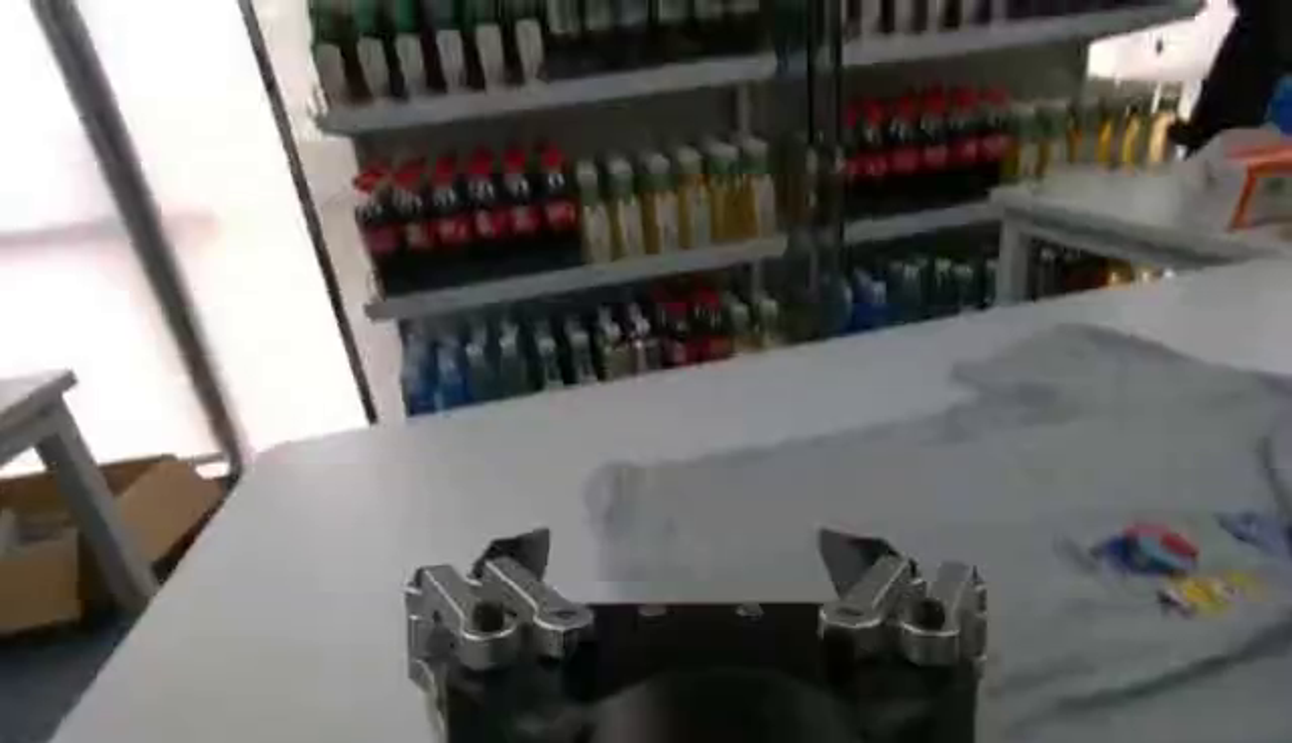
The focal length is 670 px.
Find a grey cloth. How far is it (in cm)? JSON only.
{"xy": [1111, 437], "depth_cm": 47.7}
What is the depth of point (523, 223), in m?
1.334
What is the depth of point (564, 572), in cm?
41.8
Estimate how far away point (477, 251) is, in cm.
135.7
